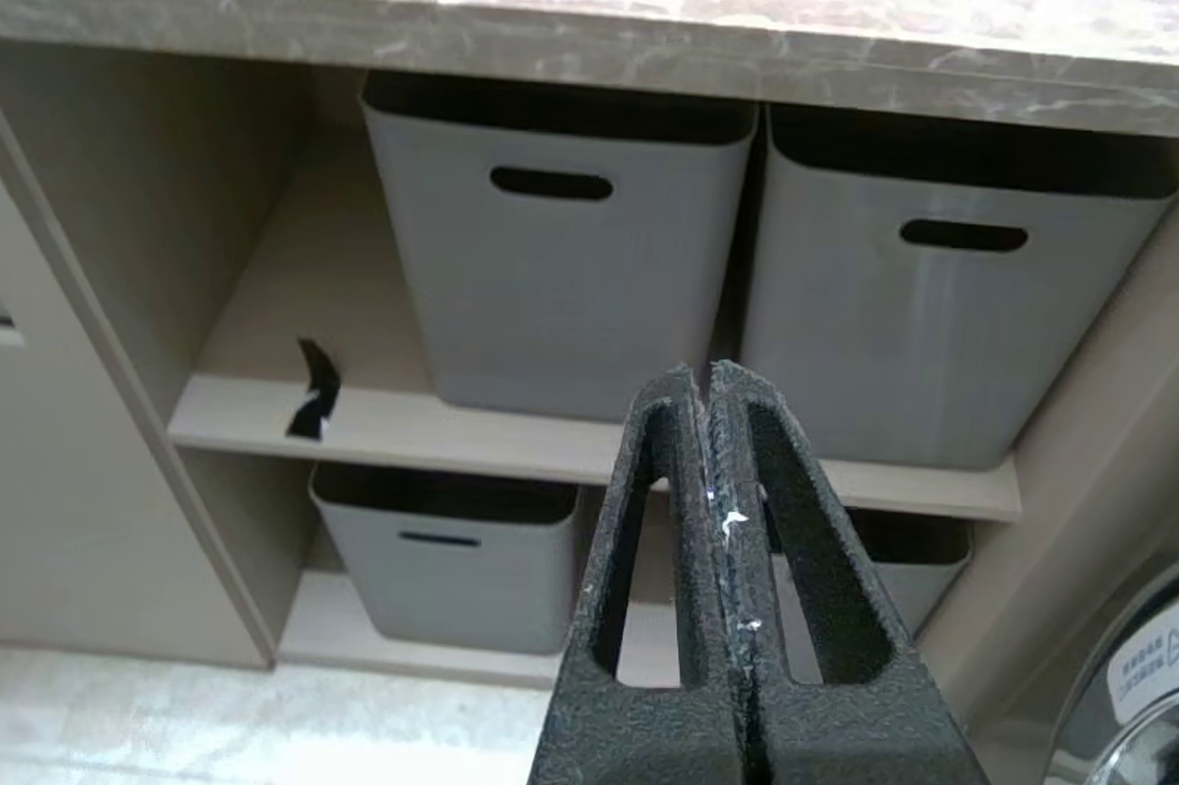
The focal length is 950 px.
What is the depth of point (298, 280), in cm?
95.2
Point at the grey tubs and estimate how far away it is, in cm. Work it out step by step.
Position in the image: (564, 248)
Edge pixels: (395, 237), (725, 265)
Size in the image = √((725 − 395)² + (265 − 237)²) = 331 px
Real size ≈ 24.4 cm
Distance = focal length × real size / size in the image = 950 × 24.4 / 331 = 70.0 cm
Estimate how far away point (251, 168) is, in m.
0.947
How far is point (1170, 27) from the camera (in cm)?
47.3
